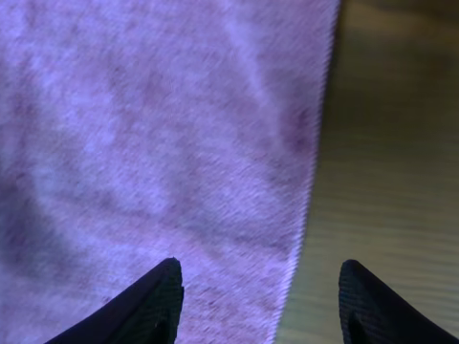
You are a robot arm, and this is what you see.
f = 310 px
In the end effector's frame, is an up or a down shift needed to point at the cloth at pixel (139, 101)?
Up.

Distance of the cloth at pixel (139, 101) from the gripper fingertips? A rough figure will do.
Approximately 0.11 meters.

